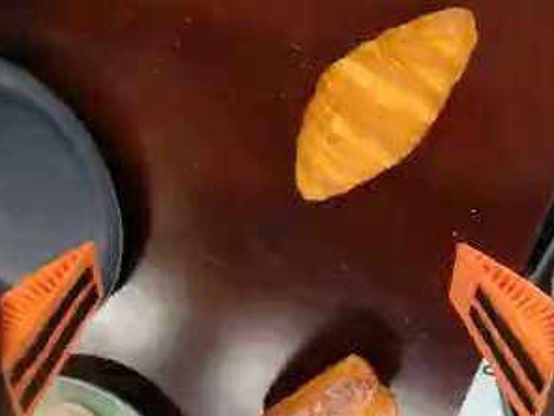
### Mirror this picture across its horizontal midline: is the croissant near x=384, y=104 now right or left of centre?
right

### If the camera had to face the croissant near x=384, y=104 squarely, which way would it rotate, left or right?
right

